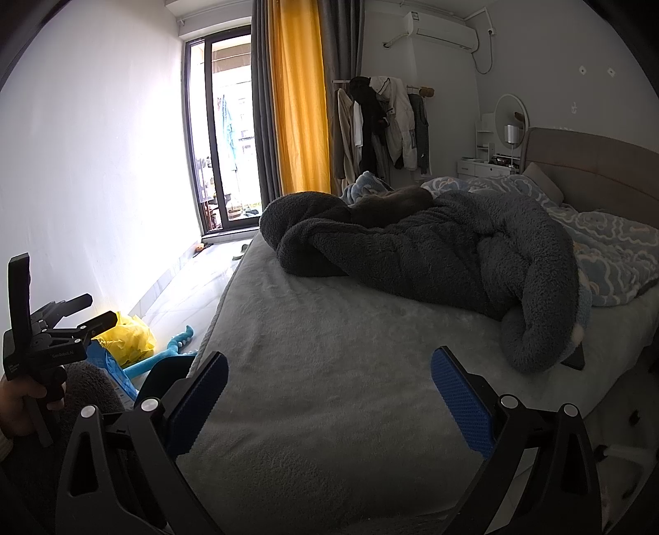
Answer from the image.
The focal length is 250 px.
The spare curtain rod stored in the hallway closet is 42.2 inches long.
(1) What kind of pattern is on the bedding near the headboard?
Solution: It has a pale, curvy pattern on a blue-grey background.
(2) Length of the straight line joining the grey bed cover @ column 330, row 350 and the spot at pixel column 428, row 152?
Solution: Roughly 2081 mm.
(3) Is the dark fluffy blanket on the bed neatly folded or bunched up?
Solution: It is bunched up in a loose heap.
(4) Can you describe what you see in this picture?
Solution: A bedroom with a large bed covered in grey bedding, a tall window with grey and yellow curtains, clothes hanging on a rack, and an air conditioner on the wall, with gripper parts in the foreground.
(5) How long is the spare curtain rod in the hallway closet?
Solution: 42.2 inches
